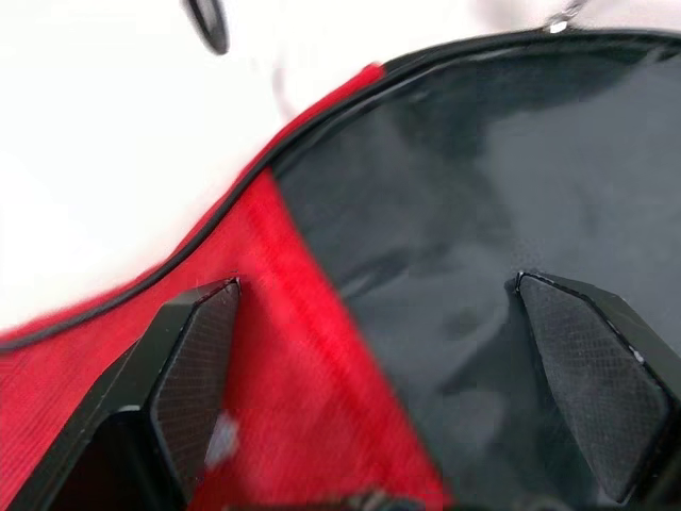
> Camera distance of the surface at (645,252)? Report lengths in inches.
4 inches
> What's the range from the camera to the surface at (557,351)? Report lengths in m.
0.08 metres
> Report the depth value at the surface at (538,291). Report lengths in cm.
9 centimetres
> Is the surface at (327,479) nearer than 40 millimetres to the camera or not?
no
